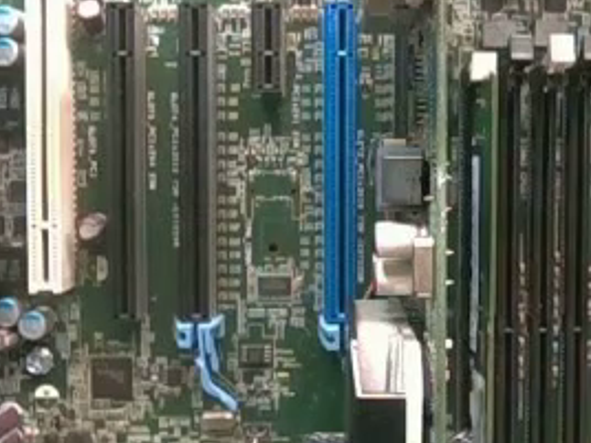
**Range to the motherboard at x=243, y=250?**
0.256 m

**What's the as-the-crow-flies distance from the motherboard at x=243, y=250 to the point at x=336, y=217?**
0.030 m

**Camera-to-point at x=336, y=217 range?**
0.247 m

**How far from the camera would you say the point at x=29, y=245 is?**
0.245 m

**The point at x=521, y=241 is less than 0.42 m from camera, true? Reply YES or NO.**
YES

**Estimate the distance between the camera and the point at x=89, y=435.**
0.259 m

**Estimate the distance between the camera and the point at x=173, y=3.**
0.252 m

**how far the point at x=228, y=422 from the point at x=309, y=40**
0.114 m

